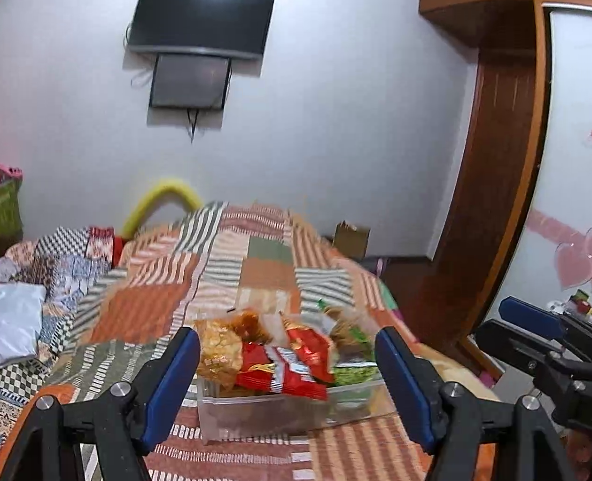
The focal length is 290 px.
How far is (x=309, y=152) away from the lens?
169.8cm

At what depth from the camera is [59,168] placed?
3.842ft

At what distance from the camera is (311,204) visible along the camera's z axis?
6.065 feet

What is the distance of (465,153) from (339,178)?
3.865 feet

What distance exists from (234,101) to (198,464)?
157.8 centimetres

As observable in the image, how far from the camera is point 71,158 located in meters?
1.187

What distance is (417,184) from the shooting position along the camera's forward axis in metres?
2.097

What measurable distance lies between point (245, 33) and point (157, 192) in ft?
3.257

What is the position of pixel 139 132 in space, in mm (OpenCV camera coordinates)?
(-828, -586, 1303)

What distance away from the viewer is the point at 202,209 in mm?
833

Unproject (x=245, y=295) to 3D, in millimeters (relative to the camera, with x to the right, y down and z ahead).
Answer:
(-92, 100, 510)

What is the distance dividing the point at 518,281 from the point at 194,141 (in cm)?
182.0

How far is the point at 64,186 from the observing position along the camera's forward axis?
1220mm

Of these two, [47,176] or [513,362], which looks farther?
[47,176]

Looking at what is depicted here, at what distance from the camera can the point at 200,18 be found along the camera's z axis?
3.605ft

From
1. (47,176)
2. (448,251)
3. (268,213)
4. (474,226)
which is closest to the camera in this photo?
(268,213)

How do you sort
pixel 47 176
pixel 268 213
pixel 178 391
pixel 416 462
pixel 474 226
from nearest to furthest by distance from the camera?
pixel 178 391 < pixel 416 462 < pixel 268 213 < pixel 47 176 < pixel 474 226

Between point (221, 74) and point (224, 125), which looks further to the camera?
point (224, 125)

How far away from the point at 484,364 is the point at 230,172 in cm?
176.8

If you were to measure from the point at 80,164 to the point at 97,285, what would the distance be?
1.091 metres

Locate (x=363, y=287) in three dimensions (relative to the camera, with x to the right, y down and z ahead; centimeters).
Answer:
(15.5, 10.5, 64.5)

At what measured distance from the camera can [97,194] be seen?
4.352 feet

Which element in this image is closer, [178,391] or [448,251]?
[178,391]
